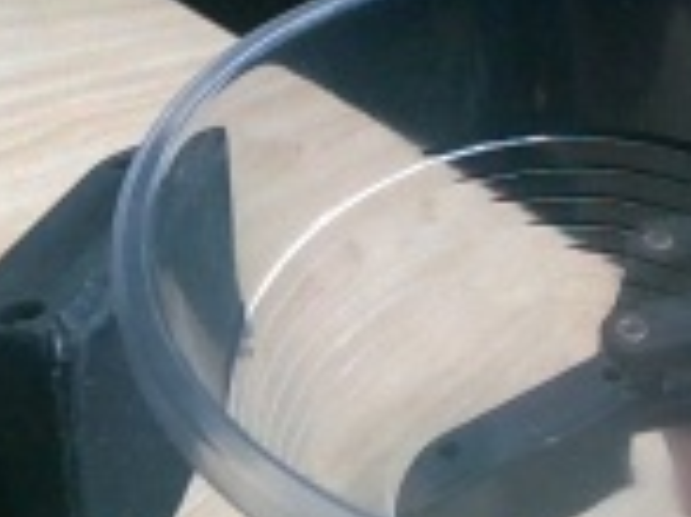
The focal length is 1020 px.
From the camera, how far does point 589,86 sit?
130 mm

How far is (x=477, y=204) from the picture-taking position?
13.8 centimetres

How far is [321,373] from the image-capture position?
128 millimetres

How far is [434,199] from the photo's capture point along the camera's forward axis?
0.136m

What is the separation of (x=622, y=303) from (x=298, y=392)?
4.7 centimetres

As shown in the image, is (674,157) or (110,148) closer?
(674,157)

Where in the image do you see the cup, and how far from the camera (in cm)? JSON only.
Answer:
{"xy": [618, 312], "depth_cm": 13.8}

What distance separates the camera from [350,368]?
13.4 centimetres

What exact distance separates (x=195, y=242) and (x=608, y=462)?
6.9 cm

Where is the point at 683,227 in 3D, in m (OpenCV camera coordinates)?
(0.045, -0.004, 0.132)

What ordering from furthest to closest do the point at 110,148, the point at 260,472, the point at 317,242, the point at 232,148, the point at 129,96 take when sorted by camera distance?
the point at 129,96
the point at 110,148
the point at 317,242
the point at 232,148
the point at 260,472

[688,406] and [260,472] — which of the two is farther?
[688,406]

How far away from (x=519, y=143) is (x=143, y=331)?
2.93 inches

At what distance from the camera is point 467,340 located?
5.66 inches

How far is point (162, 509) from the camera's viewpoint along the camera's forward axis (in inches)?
3.65

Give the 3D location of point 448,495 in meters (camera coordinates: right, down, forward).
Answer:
(0.013, 0.029, 0.126)

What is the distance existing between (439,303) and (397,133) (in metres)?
0.027

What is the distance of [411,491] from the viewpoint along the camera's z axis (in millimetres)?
128
